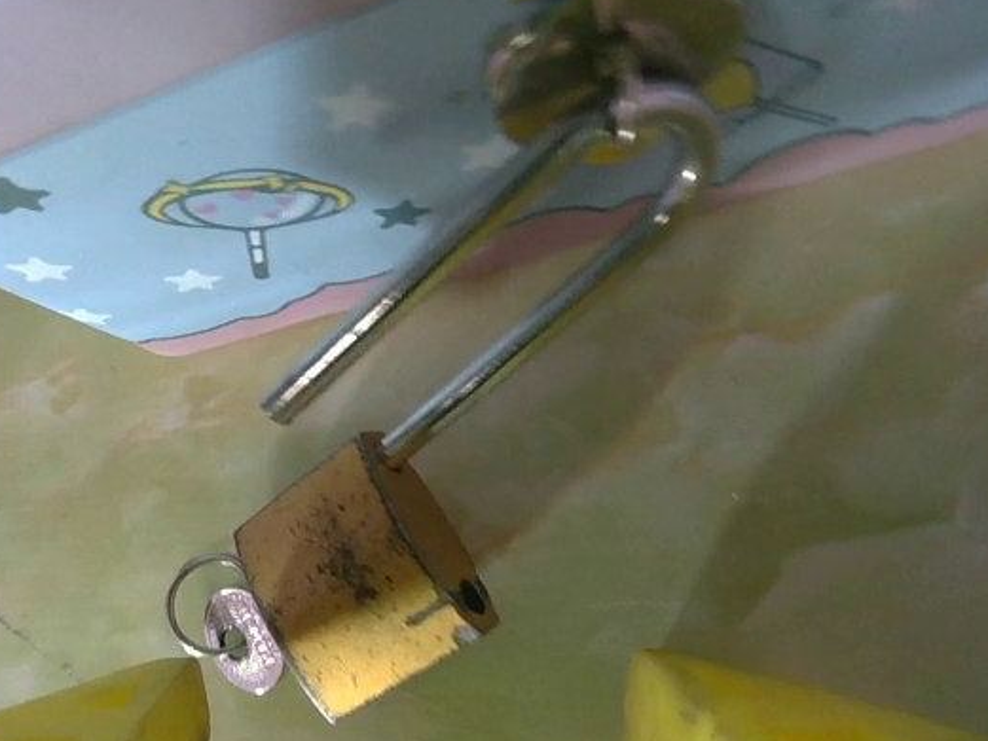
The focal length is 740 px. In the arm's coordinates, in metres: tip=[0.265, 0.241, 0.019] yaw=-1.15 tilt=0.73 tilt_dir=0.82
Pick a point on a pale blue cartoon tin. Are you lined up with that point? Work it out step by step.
Pale blue cartoon tin: at (361, 192)
Going straight down, the gripper lands at: (417, 690)
Error right in the image ~ 0.003 m
Error up in the image ~ 0.058 m
Image right, in the arm's axes = (cos(yaw), sin(yaw)) = (cos(-1.15), sin(-1.15)) = (0.408, -0.913)
Image up, in the arm's axes = (-sin(yaw), cos(yaw)) = (0.913, 0.408)
Move = error right * image right + error up * image up = 0.003 * (0.408, -0.913) + 0.058 * (0.913, 0.408) = (0.054, 0.021) m
Goal = tip + move = (0.265, 0.241) + (0.054, 0.021) = (0.319, 0.262) m
Length of the move = sqrt(0.054**2 + 0.021**2) = 0.058 m
Lined up (within 0.02 m)? 0.058 >= 0.02, so no
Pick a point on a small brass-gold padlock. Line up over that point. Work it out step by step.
Small brass-gold padlock: at (361, 590)
Going straight down, the gripper lands at: (417, 690)
Error right in the image ~ -0.005 m
Error up in the image ~ 0.013 m
Image right, in the arm's axes = (cos(yaw), sin(yaw)) = (cos(-1.15), sin(-1.15)) = (0.408, -0.913)
Image up, in the arm's axes = (-sin(yaw), cos(yaw)) = (0.913, 0.408)
Move = error right * image right + error up * image up = -0.005 * (0.408, -0.913) + 0.013 * (0.913, 0.408) = (0.010, 0.010) m
Goal = tip + move = (0.265, 0.241) + (0.010, 0.010) = (0.275, 0.251) m
Length of the move = sqrt(0.010**2 + 0.010**2) = 0.014 m
Lined up already (within 0.02 m)? 0.014 < 0.02, so yes
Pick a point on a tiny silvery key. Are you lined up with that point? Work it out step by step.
Tiny silvery key: at (243, 641)
Going straight down, the gripper lands at: (417, 690)
Error right in the image ~ -0.029 m
Error up in the image ~ 0.005 m
Image right, in the arm's axes = (cos(yaw), sin(yaw)) = (cos(-1.15), sin(-1.15)) = (0.408, -0.913)
Image up, in the arm's axes = (-sin(yaw), cos(yaw)) = (0.913, 0.408)
Move = error right * image right + error up * image up = -0.029 * (0.408, -0.913) + 0.005 * (0.913, 0.408) = (-0.007, 0.029) m
Goal = tip + move = (0.265, 0.241) + (-0.007, 0.029) = (0.258, 0.270) m
Length of the move = sqrt((-0.007)**2 + 0.029**2) = 0.030 m
Lined up (within 0.02 m)? 0.030 >= 0.02, so no
